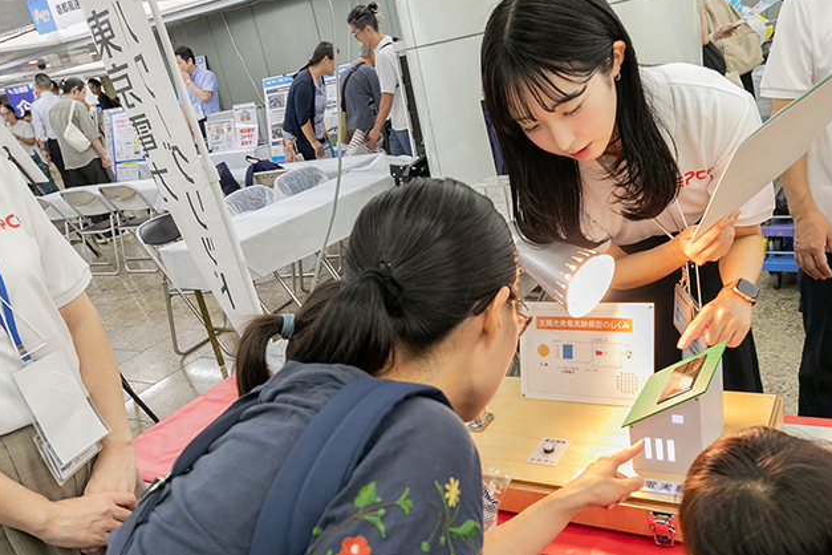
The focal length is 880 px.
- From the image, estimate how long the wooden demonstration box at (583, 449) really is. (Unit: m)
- Somewhere around 0.45m.
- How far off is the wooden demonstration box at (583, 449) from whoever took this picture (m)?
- 1.30m.
